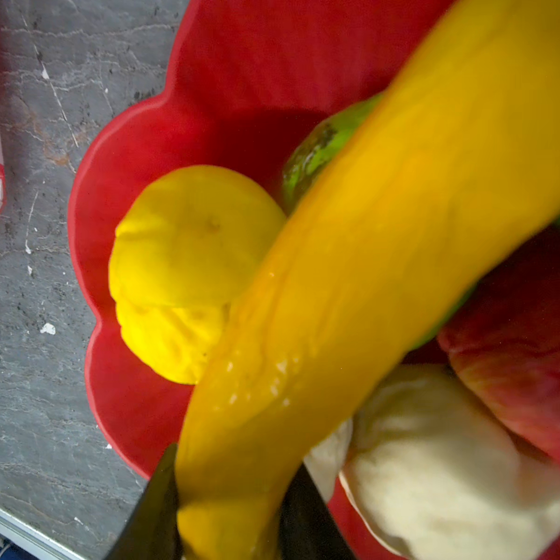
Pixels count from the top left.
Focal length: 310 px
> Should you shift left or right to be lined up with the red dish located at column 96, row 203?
left
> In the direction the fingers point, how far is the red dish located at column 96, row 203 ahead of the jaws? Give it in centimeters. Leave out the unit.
6.0
